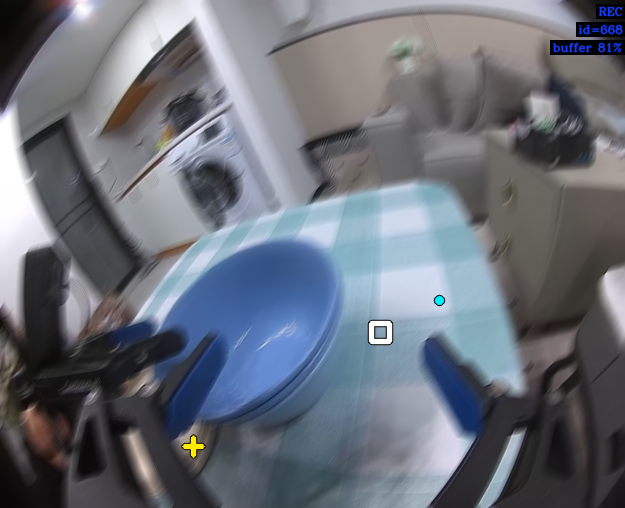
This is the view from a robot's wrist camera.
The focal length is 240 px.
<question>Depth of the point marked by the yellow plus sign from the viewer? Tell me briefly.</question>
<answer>Somewhere near 14.4 centimetres.</answer>
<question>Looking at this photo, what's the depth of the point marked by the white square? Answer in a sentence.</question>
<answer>It's about 22.5 centimetres away.</answer>
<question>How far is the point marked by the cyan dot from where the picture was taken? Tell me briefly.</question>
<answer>About 22.5 centimetres.</answer>
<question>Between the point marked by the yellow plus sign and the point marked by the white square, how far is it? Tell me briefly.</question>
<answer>Somewhere around 21.0 centimetres.</answer>
